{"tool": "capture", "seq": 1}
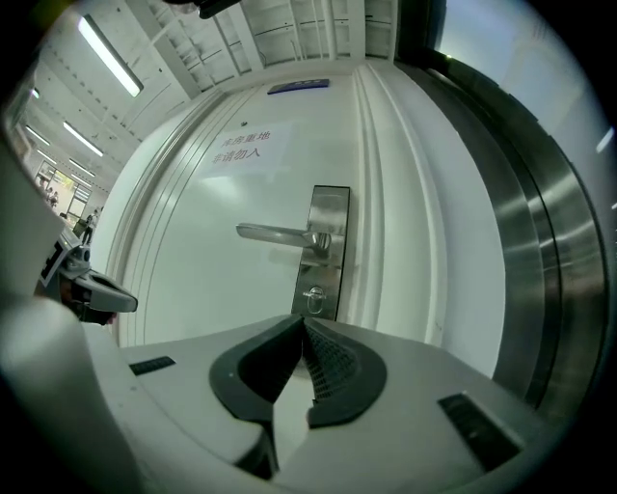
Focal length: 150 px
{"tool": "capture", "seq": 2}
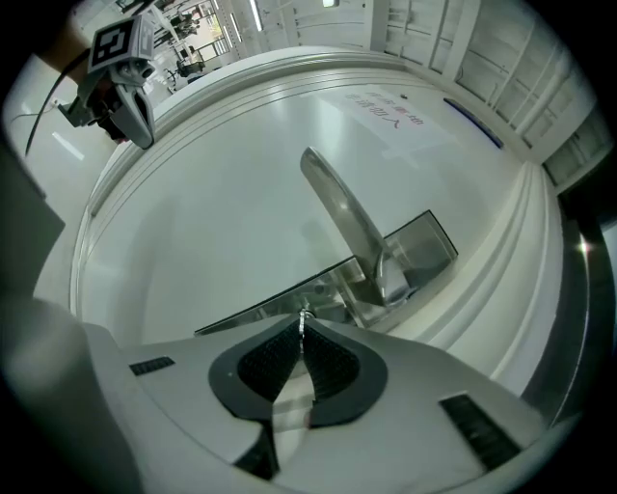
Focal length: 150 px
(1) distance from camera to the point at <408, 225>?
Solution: ~0.153 m
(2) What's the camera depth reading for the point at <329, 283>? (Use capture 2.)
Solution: ~0.140 m
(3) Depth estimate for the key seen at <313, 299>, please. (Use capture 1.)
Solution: ~0.212 m
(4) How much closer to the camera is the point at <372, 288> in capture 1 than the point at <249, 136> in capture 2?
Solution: 0.060 m
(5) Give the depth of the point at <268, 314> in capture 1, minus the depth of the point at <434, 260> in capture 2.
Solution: 0.087 m
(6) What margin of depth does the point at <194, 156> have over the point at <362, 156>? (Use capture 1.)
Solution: ~0.167 m
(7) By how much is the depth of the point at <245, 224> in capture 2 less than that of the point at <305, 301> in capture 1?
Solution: 0.038 m
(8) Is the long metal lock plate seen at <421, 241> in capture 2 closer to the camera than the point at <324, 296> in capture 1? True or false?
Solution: true
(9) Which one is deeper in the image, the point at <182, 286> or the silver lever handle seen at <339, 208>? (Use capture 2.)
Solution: the point at <182, 286>
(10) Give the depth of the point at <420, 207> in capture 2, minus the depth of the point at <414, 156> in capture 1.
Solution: -0.044 m
